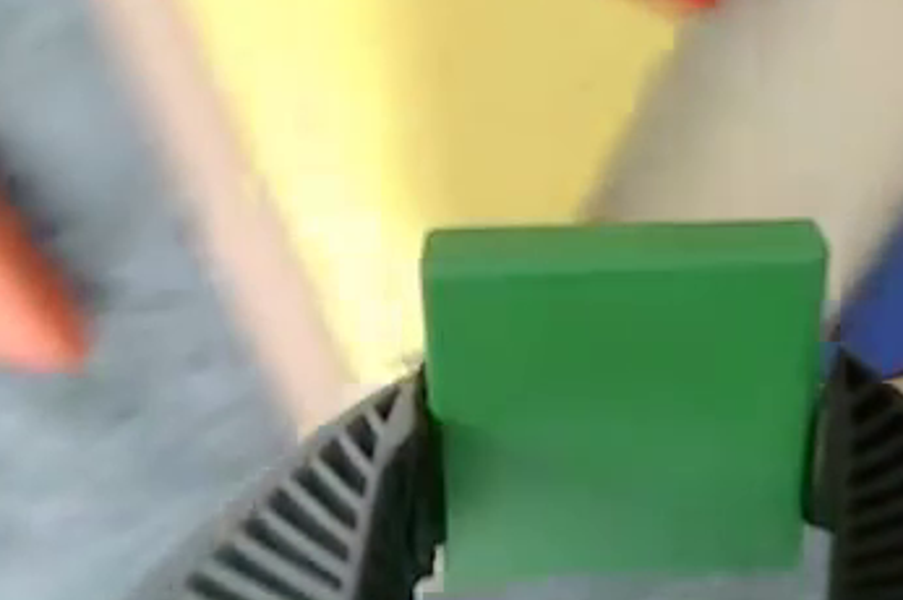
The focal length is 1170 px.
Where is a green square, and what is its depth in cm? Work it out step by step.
Location: (622, 369)
Edge pixels: (432, 409), (816, 397)
Size in the image = √((816 - 432)² + (409 - 397)²) = 384 px
Physical size ≈ 3.7 cm
Distance from the camera = focal length · physical size / size in the image = 1170 · 3.7 / 384 = 11.3 cm
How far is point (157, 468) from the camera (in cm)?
16.1
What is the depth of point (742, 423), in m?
0.115
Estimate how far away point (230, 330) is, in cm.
15.3
